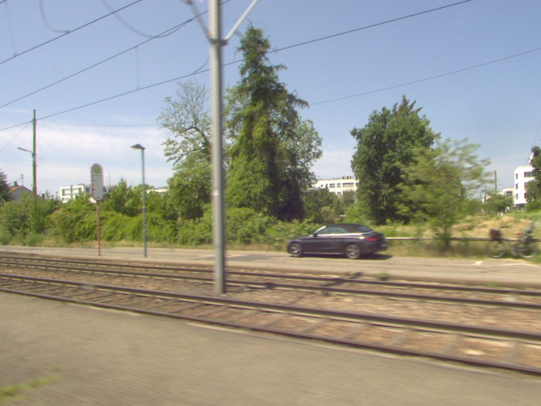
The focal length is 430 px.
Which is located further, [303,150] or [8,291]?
[303,150]

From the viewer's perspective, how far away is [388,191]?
1940 inches

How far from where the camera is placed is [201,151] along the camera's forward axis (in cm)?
3867

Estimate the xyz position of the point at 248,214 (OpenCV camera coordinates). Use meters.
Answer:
(-1.46, 0.76, 29.29)

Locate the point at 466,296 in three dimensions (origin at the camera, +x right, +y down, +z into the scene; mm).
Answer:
(4143, 1889, 8648)

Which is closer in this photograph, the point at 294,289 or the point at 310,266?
the point at 294,289

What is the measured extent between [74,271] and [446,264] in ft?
42.4

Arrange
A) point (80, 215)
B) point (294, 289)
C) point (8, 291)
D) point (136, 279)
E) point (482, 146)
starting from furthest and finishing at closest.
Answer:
point (80, 215)
point (482, 146)
point (136, 279)
point (8, 291)
point (294, 289)

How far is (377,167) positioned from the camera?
51.3 metres

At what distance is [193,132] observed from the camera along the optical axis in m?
41.4

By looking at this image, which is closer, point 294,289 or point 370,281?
point 294,289

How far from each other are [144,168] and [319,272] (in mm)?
9938

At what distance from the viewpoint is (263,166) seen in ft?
111

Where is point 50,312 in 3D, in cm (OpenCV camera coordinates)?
(-344, 166, 696)

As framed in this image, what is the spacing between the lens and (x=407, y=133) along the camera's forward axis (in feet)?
167

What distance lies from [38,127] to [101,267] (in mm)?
30139

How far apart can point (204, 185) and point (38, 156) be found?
16.1 m

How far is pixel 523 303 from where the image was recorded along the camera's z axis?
25.8 feet

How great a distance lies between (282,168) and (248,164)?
2.73 meters

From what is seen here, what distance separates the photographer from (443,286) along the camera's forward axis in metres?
9.12

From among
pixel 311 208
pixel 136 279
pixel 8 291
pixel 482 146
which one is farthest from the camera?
pixel 311 208

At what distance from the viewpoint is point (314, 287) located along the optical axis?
1058cm

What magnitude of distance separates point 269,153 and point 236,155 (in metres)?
2.68
